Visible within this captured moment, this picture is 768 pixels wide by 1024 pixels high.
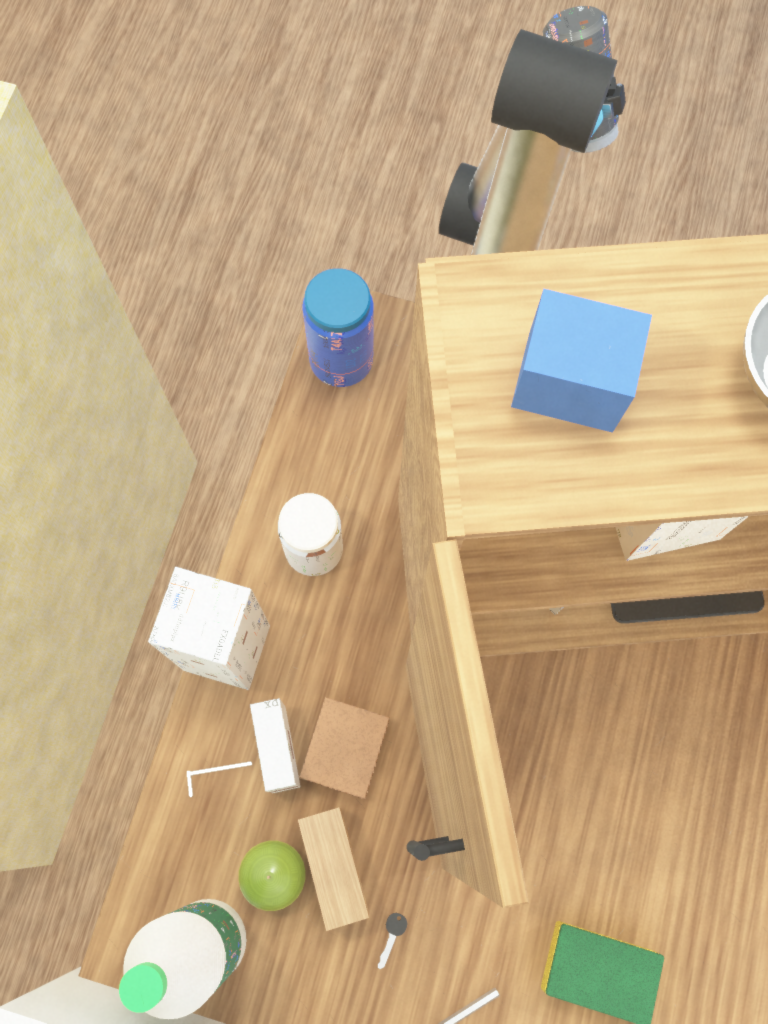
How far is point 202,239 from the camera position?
227.6cm

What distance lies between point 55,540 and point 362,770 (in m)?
0.670

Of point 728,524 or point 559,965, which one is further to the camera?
point 559,965

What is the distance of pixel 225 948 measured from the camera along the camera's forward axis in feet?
2.857

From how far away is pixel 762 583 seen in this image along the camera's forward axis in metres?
0.852

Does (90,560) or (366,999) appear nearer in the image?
(366,999)

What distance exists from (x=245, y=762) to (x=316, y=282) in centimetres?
48.7

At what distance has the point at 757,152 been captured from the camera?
2.355m

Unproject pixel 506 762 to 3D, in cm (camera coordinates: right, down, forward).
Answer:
(12.4, 25.3, 105.8)

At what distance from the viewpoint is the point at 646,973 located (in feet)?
3.188

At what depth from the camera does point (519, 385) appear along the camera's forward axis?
23.51 inches

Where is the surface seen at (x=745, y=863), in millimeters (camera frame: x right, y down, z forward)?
(357, 347, 1033)

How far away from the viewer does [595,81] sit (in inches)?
31.43

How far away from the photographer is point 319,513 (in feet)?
3.339

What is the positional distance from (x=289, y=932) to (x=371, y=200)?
1698mm

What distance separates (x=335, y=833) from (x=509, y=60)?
0.685 metres

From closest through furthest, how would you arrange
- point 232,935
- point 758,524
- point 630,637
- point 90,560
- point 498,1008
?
point 758,524 < point 232,935 < point 498,1008 < point 630,637 < point 90,560
